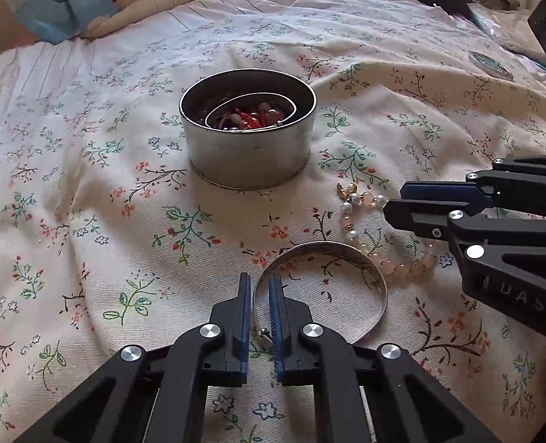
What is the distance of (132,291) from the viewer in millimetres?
122

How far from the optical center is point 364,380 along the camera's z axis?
6.5cm

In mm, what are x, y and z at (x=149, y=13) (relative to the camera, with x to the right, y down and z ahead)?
(-369, -649, 520)

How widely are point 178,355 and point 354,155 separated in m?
0.169

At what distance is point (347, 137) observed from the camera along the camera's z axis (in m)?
0.193

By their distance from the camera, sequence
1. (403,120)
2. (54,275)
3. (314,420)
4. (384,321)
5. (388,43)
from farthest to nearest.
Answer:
1. (388,43)
2. (403,120)
3. (54,275)
4. (384,321)
5. (314,420)

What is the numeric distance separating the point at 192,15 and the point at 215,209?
60.4cm

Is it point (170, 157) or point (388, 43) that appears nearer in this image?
point (170, 157)

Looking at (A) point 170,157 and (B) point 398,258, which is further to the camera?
(A) point 170,157

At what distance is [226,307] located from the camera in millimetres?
95

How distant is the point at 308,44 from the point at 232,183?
21.2 centimetres

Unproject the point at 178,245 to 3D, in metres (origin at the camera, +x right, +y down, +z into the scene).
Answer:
(-0.055, 0.014, 0.142)

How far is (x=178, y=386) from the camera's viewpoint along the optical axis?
0.172ft

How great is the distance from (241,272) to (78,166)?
0.179 meters

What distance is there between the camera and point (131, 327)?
0.100 meters

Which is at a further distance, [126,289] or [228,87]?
[228,87]

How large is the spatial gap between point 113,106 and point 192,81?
100 mm

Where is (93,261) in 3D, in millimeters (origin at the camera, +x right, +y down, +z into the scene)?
(-109, 25, 126)

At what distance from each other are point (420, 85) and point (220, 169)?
0.748 ft

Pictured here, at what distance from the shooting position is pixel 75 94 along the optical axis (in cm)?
28.7

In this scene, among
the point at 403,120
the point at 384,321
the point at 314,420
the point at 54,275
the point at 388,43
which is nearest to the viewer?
the point at 314,420

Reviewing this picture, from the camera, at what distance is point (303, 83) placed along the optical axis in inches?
6.95

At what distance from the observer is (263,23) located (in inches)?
13.83
